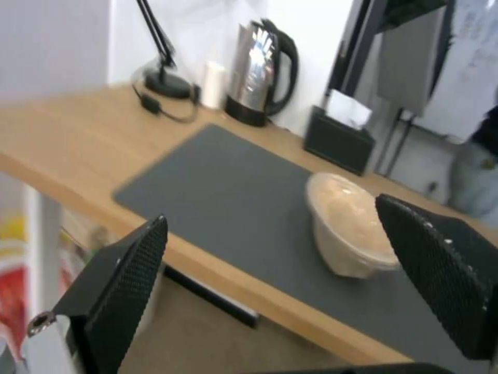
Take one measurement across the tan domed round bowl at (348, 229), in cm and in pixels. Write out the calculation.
True size ≈ 16.8 cm
Opposite edges: (327, 172), (366, 277)
Size in pixels = √((366 - 327)² + (277 - 172)²) = 112 px
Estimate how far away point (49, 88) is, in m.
0.794
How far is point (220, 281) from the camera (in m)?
0.280
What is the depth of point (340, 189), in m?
0.454
